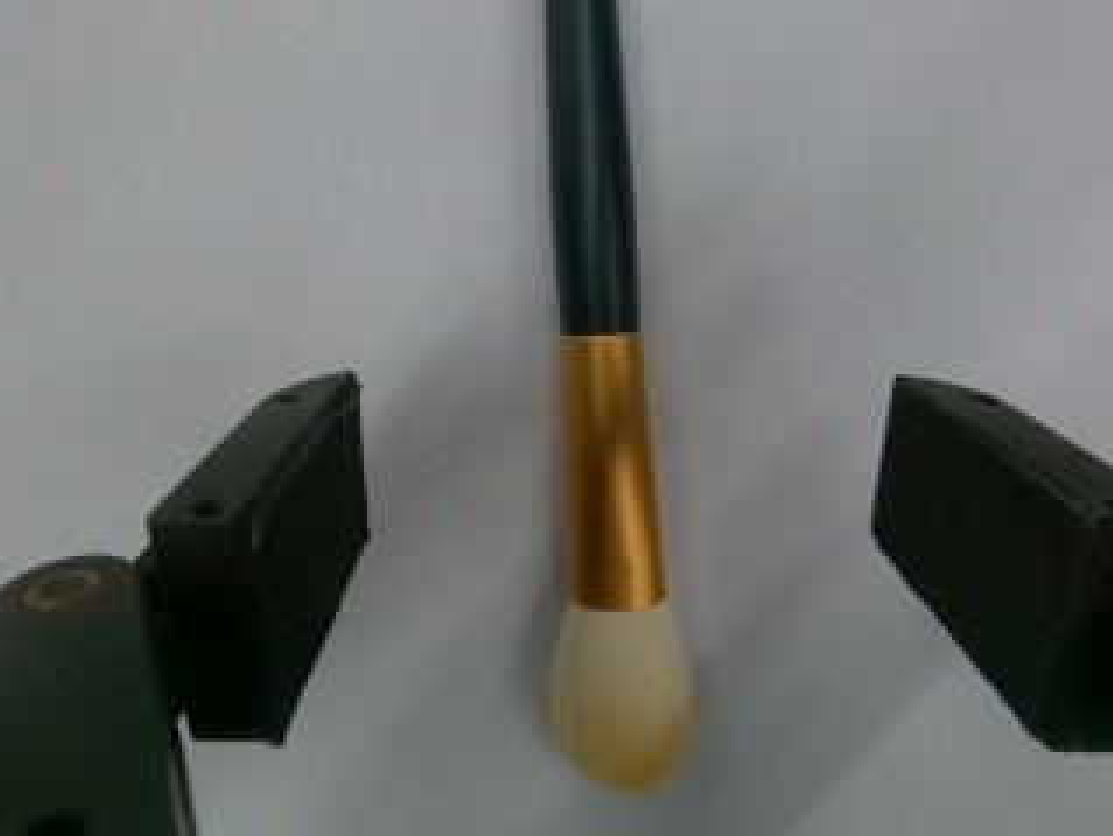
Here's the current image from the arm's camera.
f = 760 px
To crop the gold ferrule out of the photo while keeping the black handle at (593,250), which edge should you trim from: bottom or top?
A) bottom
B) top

A) bottom

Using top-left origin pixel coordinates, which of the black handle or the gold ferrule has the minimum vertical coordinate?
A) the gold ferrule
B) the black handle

B) the black handle

